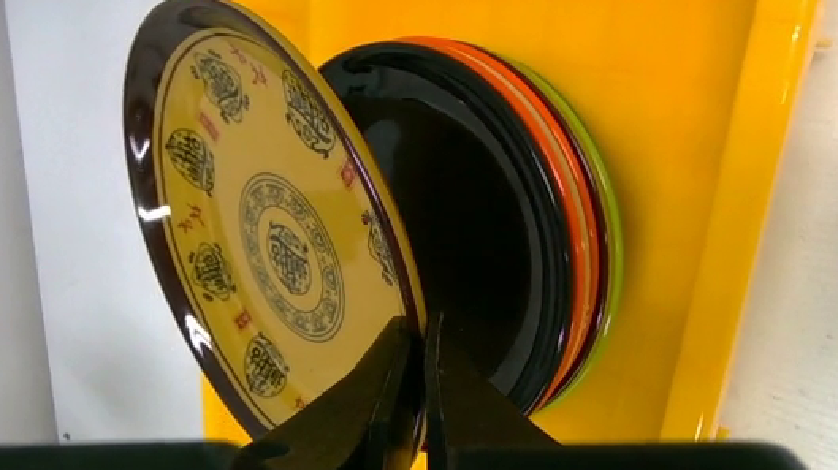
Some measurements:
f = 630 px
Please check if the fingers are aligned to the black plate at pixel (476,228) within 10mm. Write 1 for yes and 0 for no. 0
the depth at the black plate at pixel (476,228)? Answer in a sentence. Looking through the camera, the black plate at pixel (476,228) is about 195mm away.
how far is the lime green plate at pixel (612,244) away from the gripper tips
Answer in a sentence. Measured from the fingertips, the lime green plate at pixel (612,244) is 76mm away.
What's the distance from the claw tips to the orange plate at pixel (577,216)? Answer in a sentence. From the fingertips, the distance to the orange plate at pixel (577,216) comes to 62mm.
